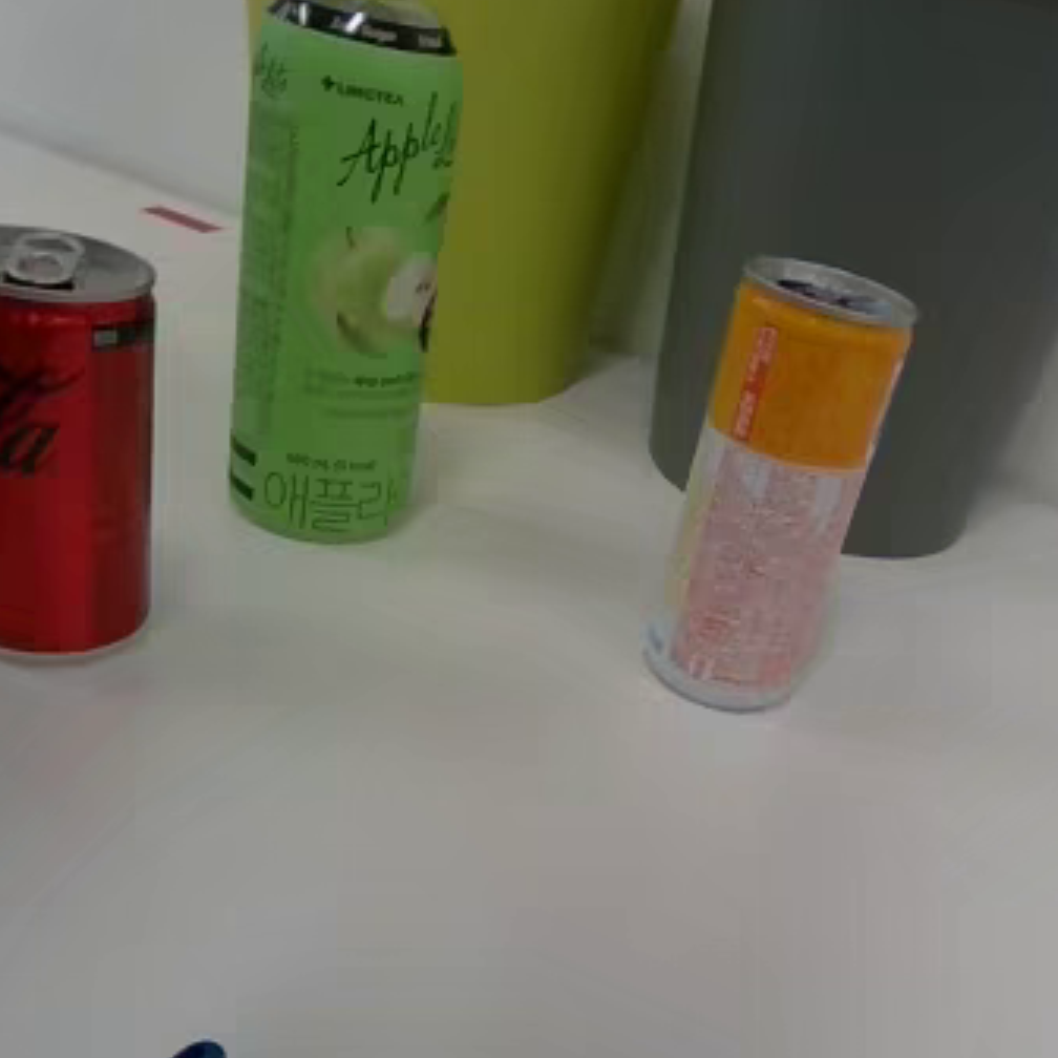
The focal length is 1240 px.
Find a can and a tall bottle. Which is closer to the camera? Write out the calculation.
Can: at (42, 373), depth ≈ 29.2 cm
Tall bottle: at (357, 108), depth ≈ 35.8 cm
Comparison: 29.2 < 35.8
Closer to the camera: can
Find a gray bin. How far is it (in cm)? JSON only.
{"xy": [974, 143], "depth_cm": 43.6}
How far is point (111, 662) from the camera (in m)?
0.347
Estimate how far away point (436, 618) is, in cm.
41.1
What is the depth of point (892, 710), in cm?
43.3
